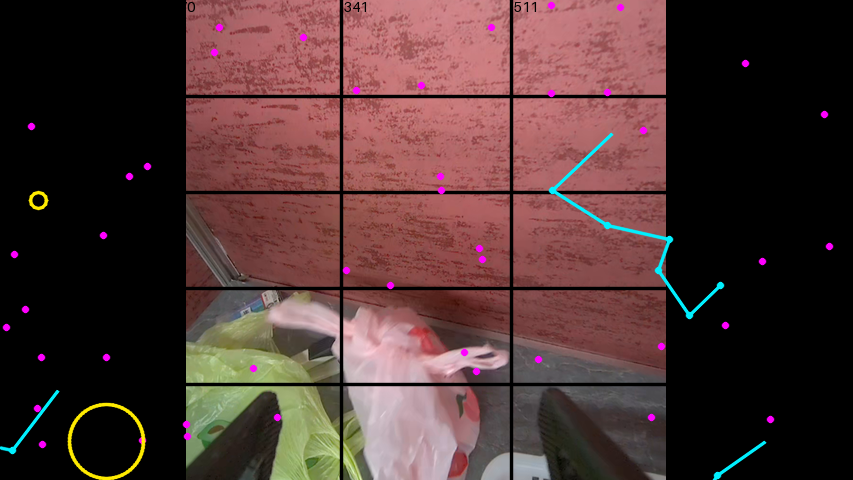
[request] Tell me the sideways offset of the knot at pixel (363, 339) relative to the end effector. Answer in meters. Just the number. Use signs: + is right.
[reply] -0.048
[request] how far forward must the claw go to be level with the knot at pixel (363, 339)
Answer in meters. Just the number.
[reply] 0.208
